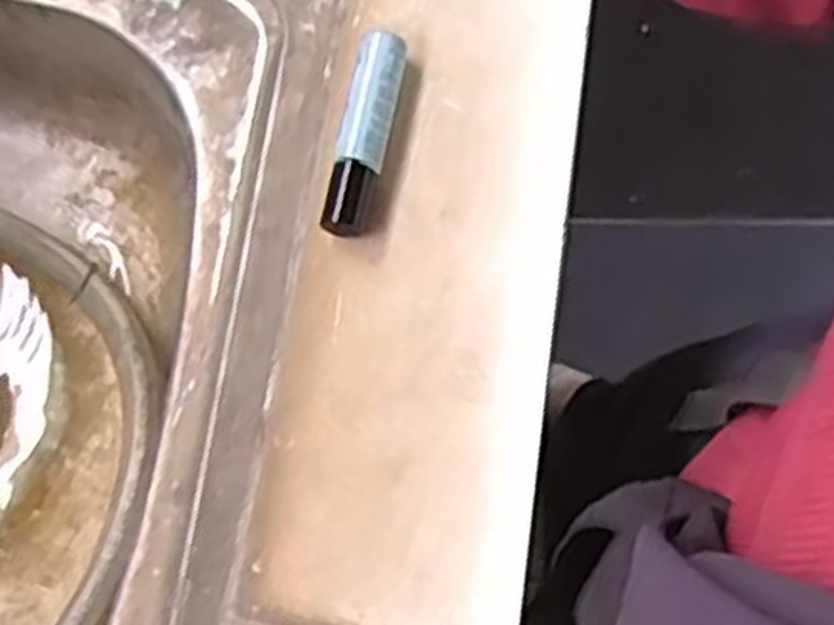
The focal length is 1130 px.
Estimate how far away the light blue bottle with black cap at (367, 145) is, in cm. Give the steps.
Opposite edges: (389, 30), (339, 236)
True size ≈ 8.6 cm
Size in pixels = √((389 - 339)² + (236 - 30)²) = 212 px
Distance = focal length × true size / size in pixels = 1130 × 8.6 / 212 = 45.8 cm
